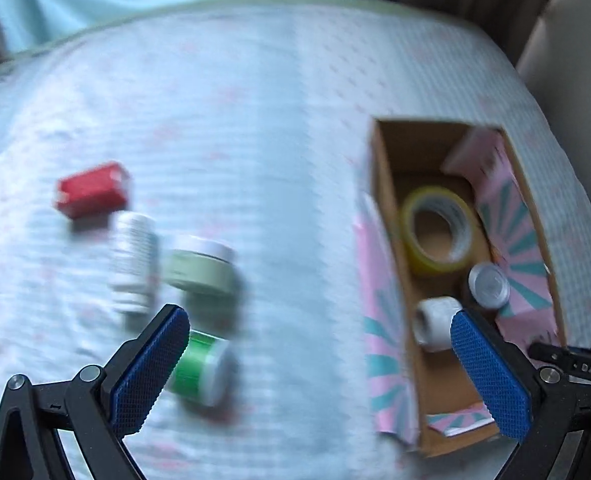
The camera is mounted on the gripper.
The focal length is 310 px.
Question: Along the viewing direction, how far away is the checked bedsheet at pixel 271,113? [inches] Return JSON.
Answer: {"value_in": 16.6}

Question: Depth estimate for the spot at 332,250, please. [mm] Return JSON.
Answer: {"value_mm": 357}

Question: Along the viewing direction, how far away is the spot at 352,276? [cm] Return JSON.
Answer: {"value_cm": 34.8}

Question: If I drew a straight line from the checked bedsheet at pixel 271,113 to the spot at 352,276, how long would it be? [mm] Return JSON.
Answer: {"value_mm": 255}

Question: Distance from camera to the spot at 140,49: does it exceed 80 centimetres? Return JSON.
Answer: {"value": false}

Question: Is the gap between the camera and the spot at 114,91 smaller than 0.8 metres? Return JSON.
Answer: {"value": true}

